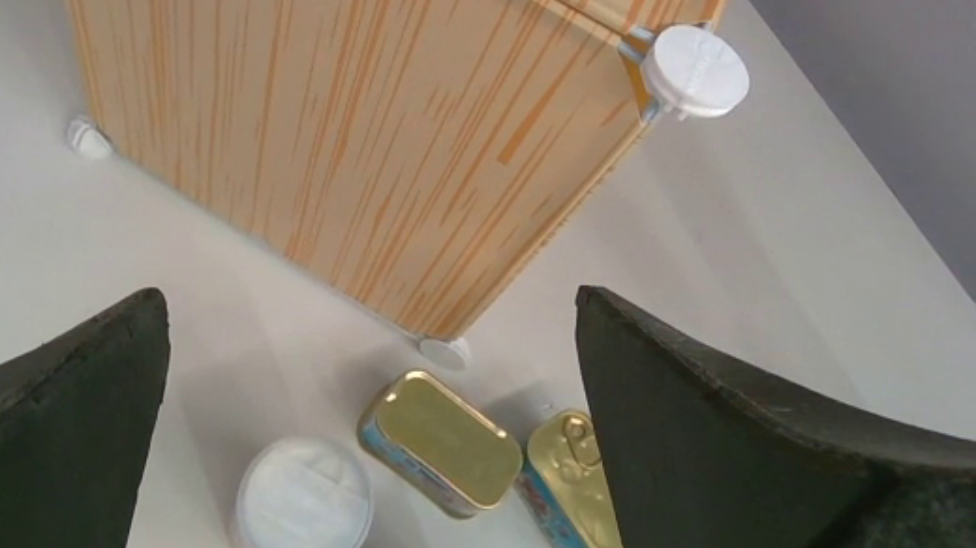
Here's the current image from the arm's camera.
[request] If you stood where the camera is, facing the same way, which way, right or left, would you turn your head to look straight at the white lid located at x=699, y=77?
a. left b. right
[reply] b.
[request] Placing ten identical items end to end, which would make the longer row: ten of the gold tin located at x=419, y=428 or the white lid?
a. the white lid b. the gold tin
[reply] b.
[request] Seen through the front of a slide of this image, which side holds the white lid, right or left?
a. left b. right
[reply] b.
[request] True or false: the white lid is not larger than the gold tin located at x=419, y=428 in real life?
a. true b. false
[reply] a.
